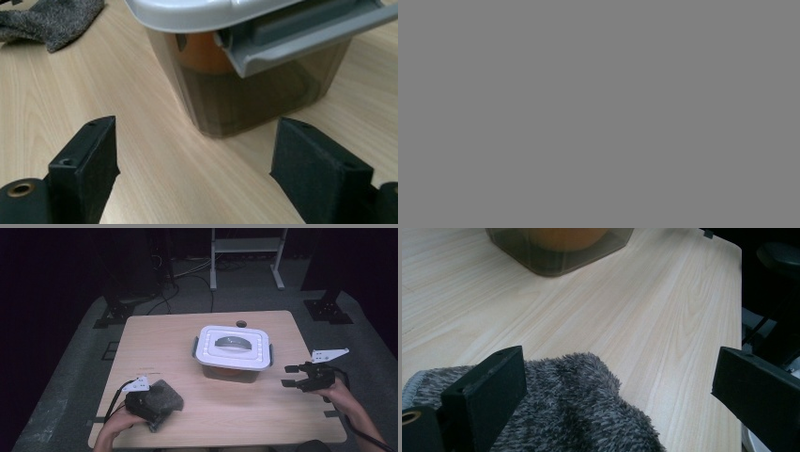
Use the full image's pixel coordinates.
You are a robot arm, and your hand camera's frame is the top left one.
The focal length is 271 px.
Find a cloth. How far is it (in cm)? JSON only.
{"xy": [52, 15], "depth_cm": 41.7}
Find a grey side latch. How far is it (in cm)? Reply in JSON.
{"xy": [316, 26], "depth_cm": 13.4}
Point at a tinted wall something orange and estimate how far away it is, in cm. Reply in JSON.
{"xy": [198, 52], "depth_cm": 15.8}
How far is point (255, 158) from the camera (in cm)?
21.2
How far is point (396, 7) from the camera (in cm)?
13.0
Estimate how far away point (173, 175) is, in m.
0.217
